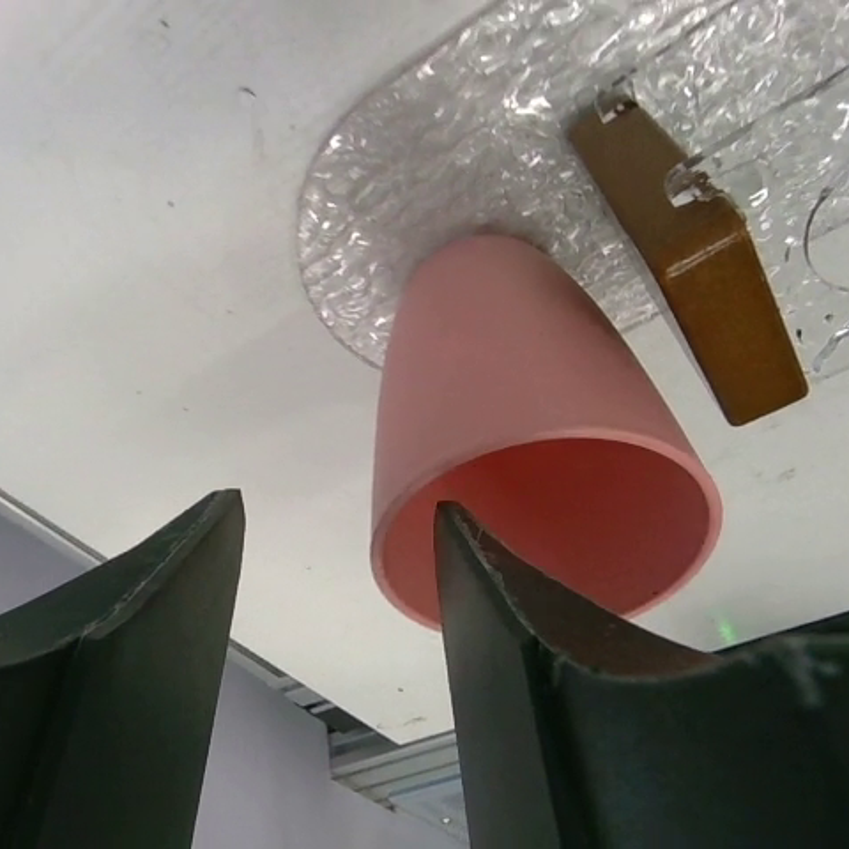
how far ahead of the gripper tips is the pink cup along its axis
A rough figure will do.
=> Roughly 1 centimeter.
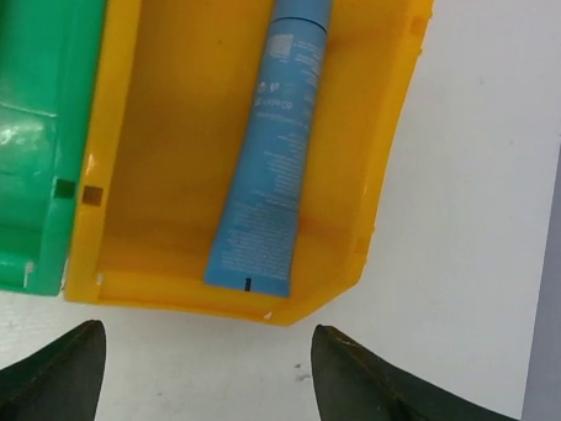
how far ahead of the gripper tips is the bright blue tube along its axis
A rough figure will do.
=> Roughly 8 centimeters.
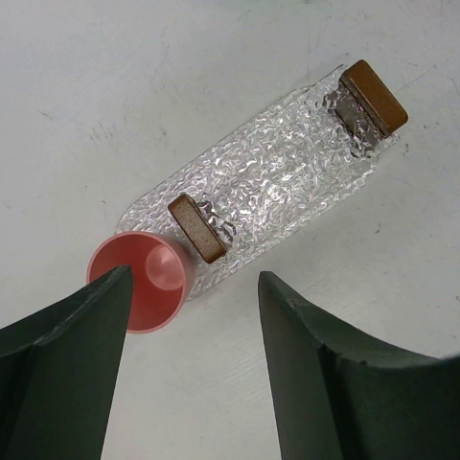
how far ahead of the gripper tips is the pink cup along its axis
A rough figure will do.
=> Roughly 14 centimeters.
